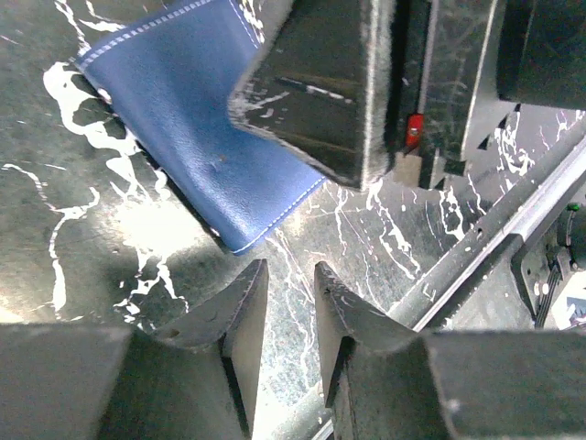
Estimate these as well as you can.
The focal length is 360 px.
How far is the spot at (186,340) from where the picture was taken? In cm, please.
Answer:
~6.9 cm
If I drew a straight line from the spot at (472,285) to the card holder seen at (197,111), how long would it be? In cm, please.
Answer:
~25.0 cm
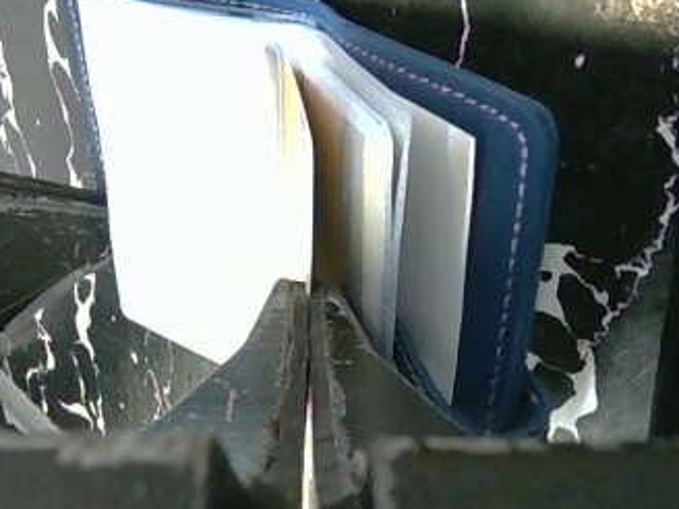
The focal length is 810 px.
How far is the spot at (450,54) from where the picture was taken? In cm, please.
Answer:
~15.1 cm
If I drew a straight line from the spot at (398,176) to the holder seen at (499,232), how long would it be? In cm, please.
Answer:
~1.9 cm
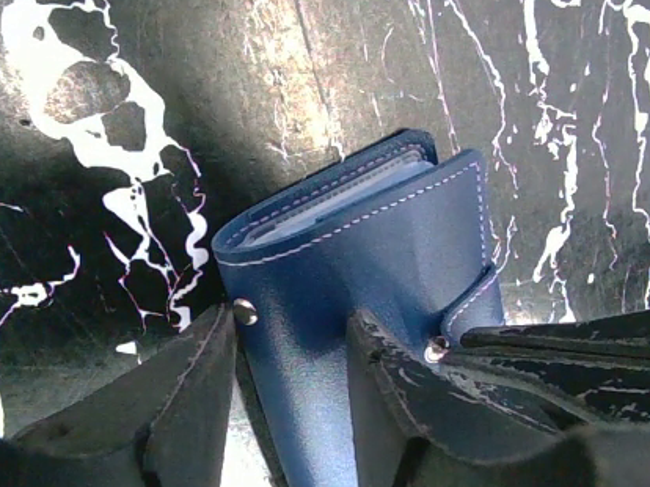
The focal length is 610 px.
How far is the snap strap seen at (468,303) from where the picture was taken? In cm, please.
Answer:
~17.3 cm
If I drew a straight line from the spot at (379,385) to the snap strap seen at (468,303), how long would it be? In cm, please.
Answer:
~7.8 cm
